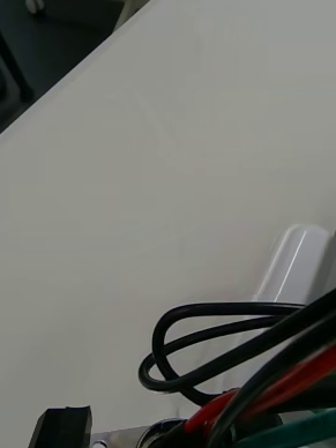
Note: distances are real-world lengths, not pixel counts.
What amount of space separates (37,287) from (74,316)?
0.036 metres

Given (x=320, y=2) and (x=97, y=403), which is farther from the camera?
(x=320, y=2)

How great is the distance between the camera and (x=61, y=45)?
1.551 metres

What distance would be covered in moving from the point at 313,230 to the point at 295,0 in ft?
1.501

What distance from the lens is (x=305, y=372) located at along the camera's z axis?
0.258 feet

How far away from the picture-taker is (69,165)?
408 millimetres

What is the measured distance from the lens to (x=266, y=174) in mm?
459

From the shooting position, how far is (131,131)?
444mm

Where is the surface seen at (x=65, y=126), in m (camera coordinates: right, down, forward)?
(-0.097, -0.093, 0.428)

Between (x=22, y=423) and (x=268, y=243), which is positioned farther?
(x=268, y=243)

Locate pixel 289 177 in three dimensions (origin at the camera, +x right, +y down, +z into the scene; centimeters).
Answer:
(12.5, -4.7, 46.5)

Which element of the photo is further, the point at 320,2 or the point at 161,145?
the point at 320,2

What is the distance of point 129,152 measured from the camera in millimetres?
431

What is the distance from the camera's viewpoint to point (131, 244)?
38.5 cm

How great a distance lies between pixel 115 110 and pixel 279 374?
0.404 m

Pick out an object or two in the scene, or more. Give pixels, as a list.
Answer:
- black wire [195,336]

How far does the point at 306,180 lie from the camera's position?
47.0 cm

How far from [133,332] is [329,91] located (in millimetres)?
388
